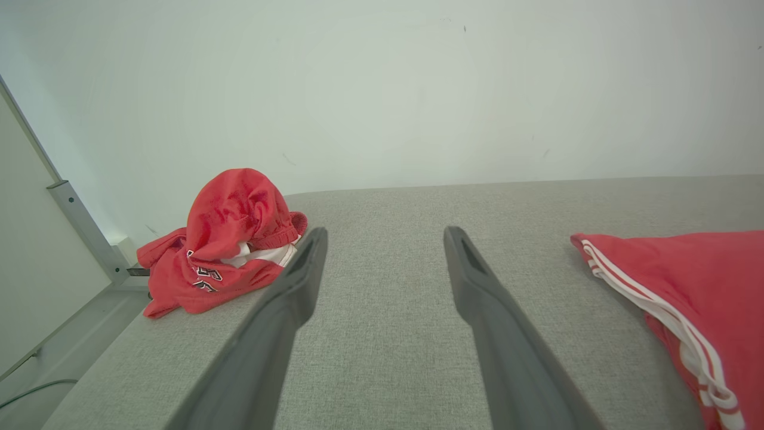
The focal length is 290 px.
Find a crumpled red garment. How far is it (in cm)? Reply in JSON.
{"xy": [230, 239], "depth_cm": 27.4}
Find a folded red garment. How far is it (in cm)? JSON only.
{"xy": [686, 281], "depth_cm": 22.7}
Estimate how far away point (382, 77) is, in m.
0.591
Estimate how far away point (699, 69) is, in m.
0.525
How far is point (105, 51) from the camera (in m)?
0.611
